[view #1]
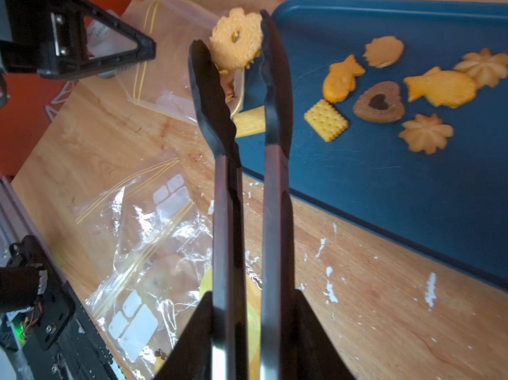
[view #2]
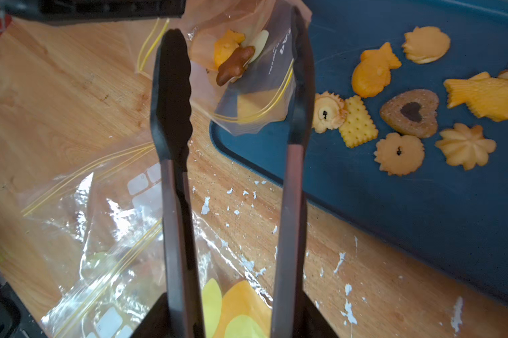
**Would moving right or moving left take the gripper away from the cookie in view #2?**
left

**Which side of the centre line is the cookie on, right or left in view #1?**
right

